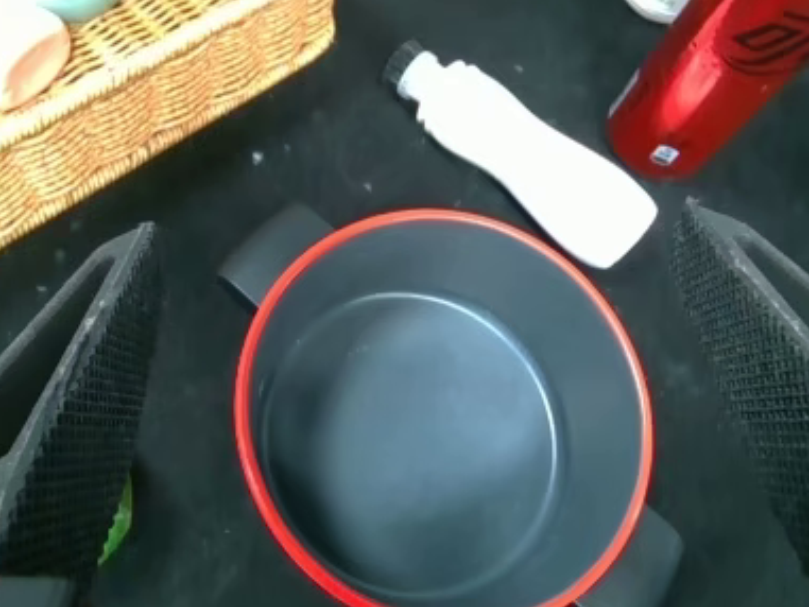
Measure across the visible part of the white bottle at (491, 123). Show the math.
Actual size ≈ 15.0 cm
Endpoints: (401, 47), (633, 243)
Size in the image = √((633 - 401)² + (243 - 47)²) = 304 px
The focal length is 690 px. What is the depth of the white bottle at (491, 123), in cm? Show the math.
Depth = focal length · actual size / size in the image = 690 · 15.0 / 304 = 34.0 cm
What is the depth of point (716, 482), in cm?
30.5
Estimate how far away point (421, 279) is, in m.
0.309
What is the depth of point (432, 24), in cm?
39.5
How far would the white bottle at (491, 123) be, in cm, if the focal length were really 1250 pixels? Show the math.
Depth = focal length · actual size / size in the image = 1250 · 15.0 / 304 = 61.7 cm
